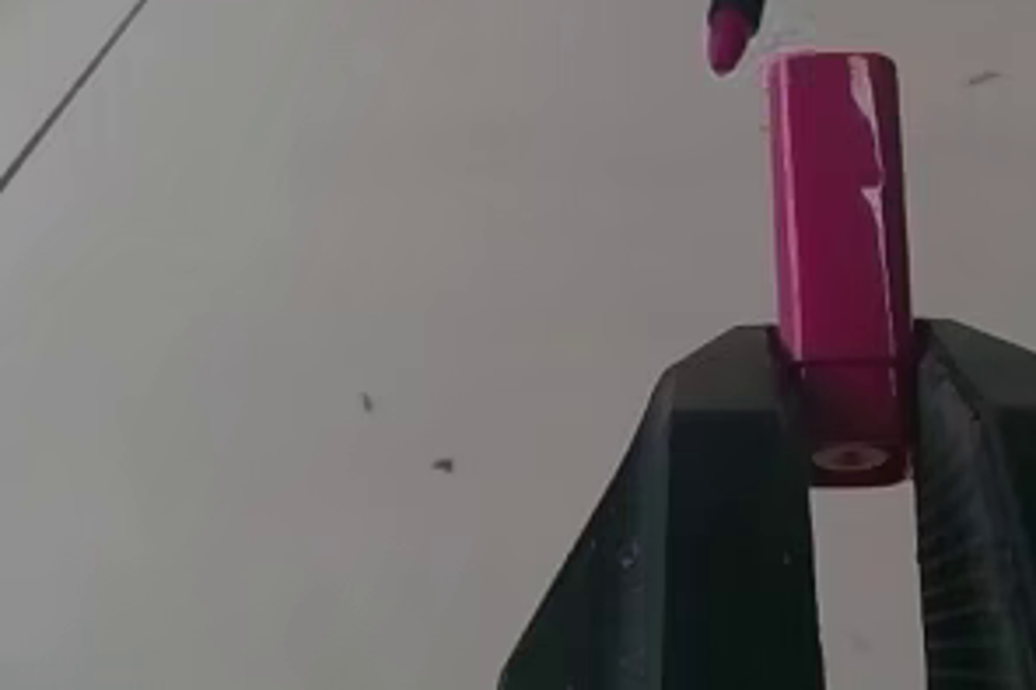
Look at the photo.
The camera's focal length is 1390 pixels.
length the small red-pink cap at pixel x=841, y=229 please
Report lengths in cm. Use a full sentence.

The maximum extent of the small red-pink cap at pixel x=841, y=229 is roughly 3.2cm.

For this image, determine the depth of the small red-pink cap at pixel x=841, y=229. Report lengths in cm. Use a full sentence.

The small red-pink cap at pixel x=841, y=229 is at a depth of 9.8cm.

